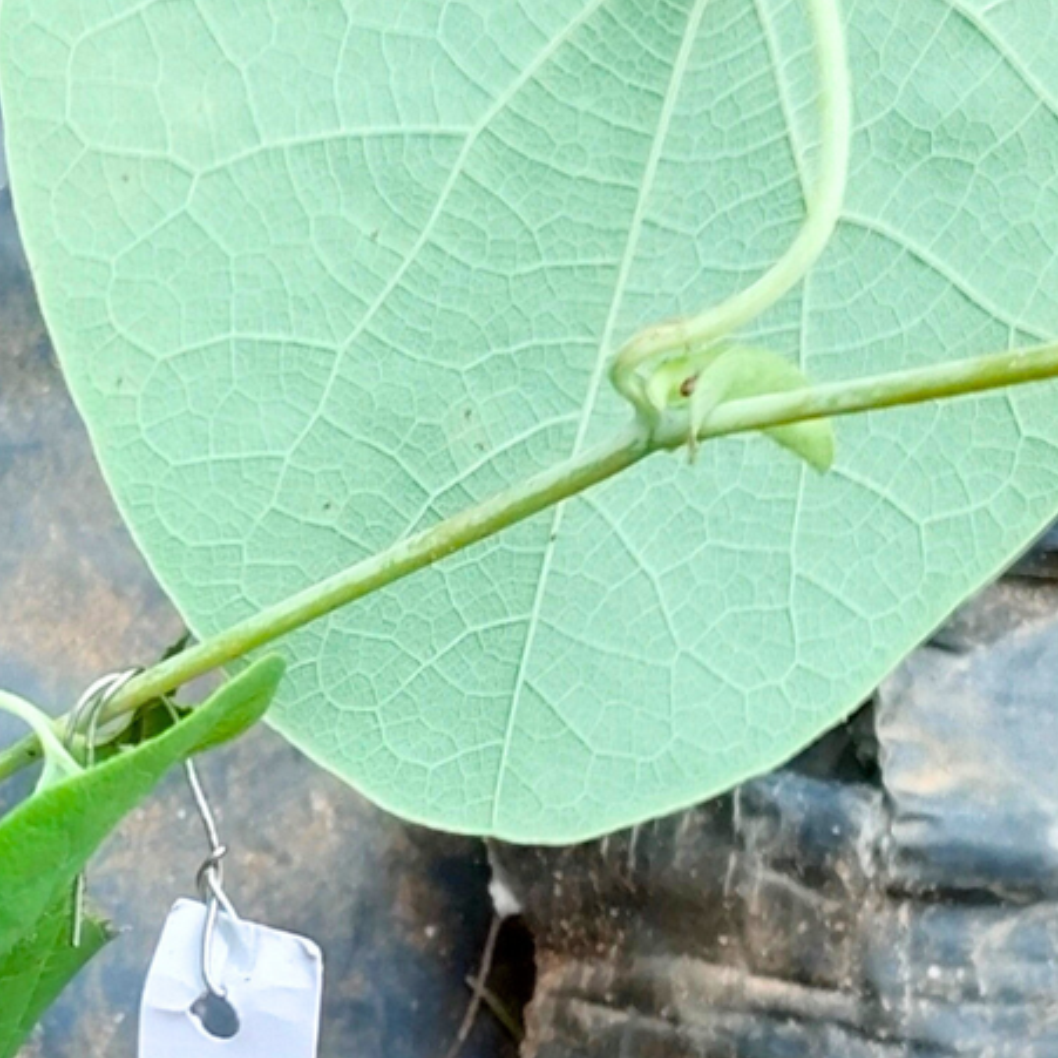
depth of the spot at <575, 249>:
0.405 m.
depth of the metal wire hook:
0.458 m.
depth of the spot at <482, 1054>:
0.651 m.
depth of the spot at <594, 723>:
0.407 m.
depth of the spot at <320, 538>:
0.404 m.
direct distance the spot at <482, 1054>–the metal wire hook at pixel <209, 890>:
0.206 m.
